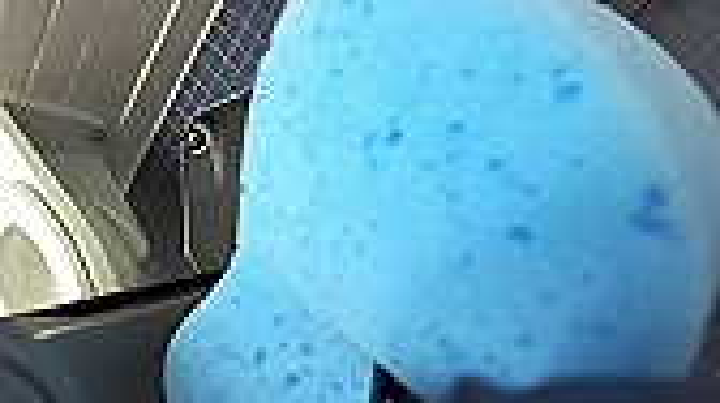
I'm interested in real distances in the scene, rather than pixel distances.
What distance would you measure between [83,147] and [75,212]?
0.352 m

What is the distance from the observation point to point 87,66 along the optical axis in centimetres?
92.7

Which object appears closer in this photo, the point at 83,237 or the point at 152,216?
the point at 83,237

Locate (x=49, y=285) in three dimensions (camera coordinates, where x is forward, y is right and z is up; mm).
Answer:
(733, -593, -158)

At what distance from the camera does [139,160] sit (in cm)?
113.4

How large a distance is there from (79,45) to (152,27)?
0.202m

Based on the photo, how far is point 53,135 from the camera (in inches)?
34.95

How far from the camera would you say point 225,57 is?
3.248 feet

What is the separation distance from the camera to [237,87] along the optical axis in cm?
97.6

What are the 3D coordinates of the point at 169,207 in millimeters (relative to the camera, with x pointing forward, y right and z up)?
(1077, -520, -9)

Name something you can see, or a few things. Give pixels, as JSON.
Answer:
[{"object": "sponge", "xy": [460, 203]}]

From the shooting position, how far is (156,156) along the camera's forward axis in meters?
1.085

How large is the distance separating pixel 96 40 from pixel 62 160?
309mm

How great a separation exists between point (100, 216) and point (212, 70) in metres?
0.479

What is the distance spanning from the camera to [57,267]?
0.655 m

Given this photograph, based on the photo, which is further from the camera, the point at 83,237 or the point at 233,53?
the point at 233,53

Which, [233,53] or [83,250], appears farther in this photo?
[233,53]

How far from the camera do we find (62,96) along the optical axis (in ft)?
2.971
